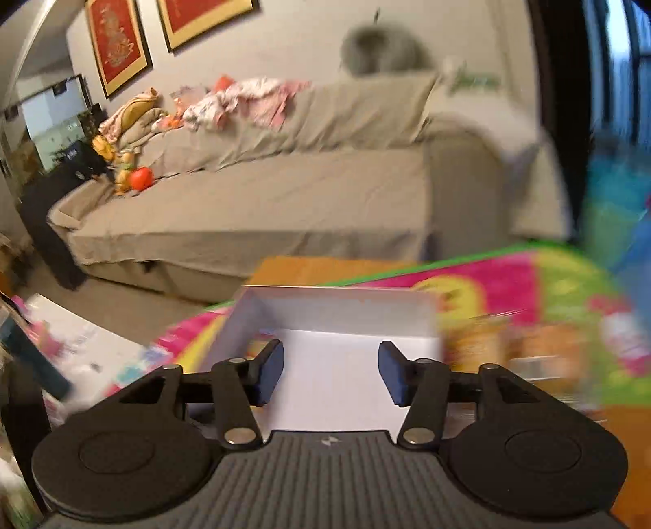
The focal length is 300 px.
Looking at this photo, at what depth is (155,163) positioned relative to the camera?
1.58m

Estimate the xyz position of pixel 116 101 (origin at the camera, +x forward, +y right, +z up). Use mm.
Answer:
(1637, -1665, 1357)

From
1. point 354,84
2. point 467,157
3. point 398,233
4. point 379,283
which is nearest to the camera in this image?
point 379,283

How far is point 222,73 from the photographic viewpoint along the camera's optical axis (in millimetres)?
1320

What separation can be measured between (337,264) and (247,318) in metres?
0.17

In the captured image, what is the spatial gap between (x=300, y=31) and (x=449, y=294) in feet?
4.56

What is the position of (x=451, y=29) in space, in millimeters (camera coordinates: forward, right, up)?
(854, 490, 992)

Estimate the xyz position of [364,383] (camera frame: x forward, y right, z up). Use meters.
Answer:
(0.266, 0.032, -0.100)

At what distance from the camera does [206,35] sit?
1.18 m

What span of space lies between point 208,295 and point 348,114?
0.89m

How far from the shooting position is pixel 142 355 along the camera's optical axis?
0.36m

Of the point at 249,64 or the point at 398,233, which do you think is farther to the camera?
the point at 249,64

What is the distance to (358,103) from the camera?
103.7 centimetres

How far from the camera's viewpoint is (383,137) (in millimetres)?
1060

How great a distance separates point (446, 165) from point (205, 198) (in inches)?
33.48

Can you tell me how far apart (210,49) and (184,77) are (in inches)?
10.75

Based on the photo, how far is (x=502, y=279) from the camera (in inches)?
12.75

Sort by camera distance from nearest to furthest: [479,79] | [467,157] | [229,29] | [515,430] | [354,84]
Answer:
[515,430] < [467,157] < [479,79] < [354,84] < [229,29]

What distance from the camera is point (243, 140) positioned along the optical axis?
1.30 m

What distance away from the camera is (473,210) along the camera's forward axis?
1.786ft

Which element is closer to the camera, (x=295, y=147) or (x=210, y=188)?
(x=210, y=188)

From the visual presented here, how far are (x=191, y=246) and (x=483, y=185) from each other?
87.7cm

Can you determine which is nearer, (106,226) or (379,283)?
(379,283)
